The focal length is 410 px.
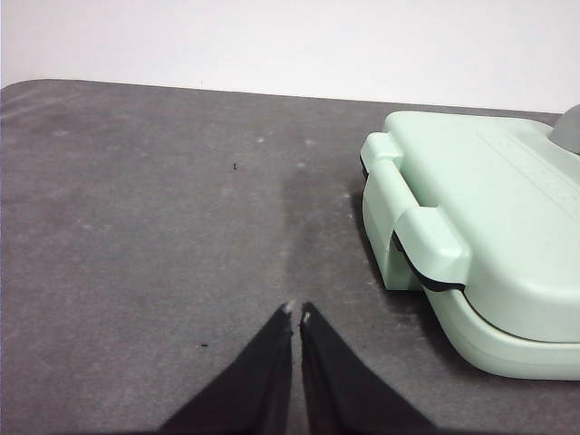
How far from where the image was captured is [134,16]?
1.998ft

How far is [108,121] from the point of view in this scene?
525 mm

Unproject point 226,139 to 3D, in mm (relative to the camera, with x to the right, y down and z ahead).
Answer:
(-88, -99, 514)

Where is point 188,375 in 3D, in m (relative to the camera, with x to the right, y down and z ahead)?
(-0.062, 0.090, 0.234)

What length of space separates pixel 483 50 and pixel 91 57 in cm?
62.6

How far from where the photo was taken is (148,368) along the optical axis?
0.236m

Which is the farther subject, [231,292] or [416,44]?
[416,44]

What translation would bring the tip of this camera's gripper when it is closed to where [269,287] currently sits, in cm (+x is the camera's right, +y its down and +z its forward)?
(-2.1, 2.1, 17.6)

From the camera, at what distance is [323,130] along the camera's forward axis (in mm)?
567

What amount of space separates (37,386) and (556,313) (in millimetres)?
267

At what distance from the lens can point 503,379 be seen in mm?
251

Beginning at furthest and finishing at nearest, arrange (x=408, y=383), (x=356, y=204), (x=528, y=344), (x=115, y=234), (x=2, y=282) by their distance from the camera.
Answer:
(x=356, y=204), (x=115, y=234), (x=2, y=282), (x=408, y=383), (x=528, y=344)

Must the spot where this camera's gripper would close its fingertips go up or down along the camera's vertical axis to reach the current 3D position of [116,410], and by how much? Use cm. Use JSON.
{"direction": "down", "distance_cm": 7.0}

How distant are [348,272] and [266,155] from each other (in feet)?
0.707

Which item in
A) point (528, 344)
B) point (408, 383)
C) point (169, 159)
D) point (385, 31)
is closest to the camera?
point (528, 344)

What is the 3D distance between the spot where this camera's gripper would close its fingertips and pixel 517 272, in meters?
0.131

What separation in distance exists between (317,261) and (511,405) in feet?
0.520

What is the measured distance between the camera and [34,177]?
39.7cm

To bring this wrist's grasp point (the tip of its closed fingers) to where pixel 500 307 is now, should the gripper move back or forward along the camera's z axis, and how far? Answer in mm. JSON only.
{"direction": "forward", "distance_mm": 80}

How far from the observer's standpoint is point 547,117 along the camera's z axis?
2.312 feet

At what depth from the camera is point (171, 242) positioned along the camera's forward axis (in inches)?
13.08

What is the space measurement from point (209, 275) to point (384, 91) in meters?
0.526

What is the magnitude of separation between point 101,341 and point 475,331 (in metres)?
0.213

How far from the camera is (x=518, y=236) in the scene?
0.730ft

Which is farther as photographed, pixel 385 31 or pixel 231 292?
pixel 385 31

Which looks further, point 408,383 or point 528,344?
point 408,383

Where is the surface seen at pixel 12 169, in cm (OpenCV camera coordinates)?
(-27.9, -4.7, 40.4)
